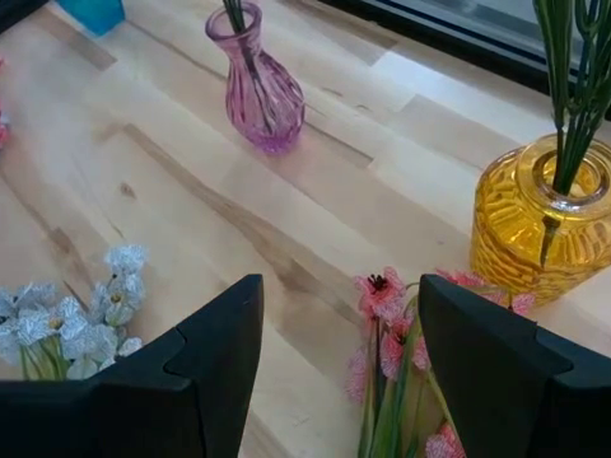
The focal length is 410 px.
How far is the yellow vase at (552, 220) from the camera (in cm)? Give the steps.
Actual span ≈ 6.9 cm
Endpoints: (509, 151), (588, 278)
Span in the image = sqrt((588 - 509)^2 + (278 - 151)^2) = 150 px
Depth = focal length * actual span / span in the image = 410 * 6.9 / 150 = 18.9 cm
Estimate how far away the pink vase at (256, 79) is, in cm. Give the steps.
Actual span ≈ 4.4 cm
Endpoints: (227, 87), (286, 72)
Span in the image = sqrt((286 - 227)^2 + (87 - 72)^2) = 61 px
Depth = focal length * actual span / span in the image = 410 * 4.4 / 61 = 29.6 cm
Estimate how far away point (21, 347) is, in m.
0.247
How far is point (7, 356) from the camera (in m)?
0.276
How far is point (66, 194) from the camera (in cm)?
36.6
